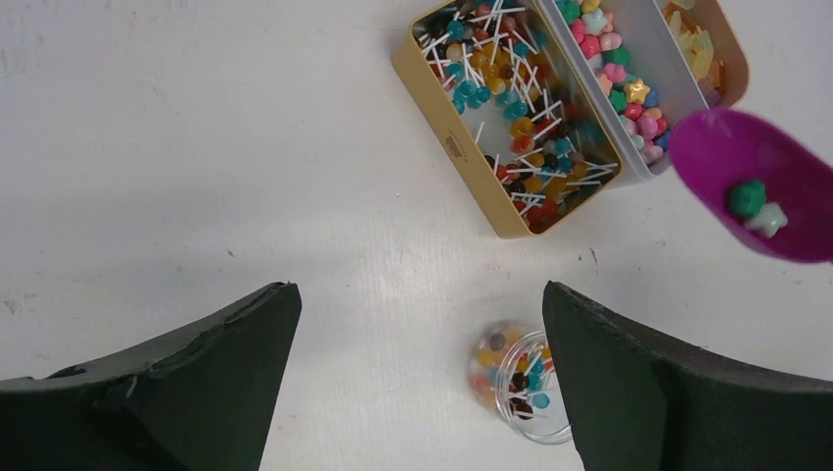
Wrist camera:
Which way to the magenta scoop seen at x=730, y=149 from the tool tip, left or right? Right.
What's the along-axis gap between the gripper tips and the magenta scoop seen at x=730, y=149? Approximately 11.8 centimeters.
